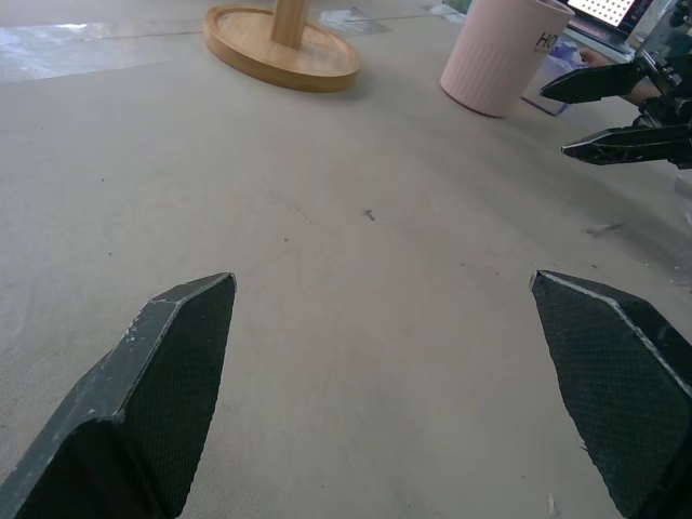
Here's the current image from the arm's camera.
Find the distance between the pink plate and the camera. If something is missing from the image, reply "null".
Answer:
null
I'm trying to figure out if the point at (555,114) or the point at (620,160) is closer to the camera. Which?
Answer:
The point at (620,160).
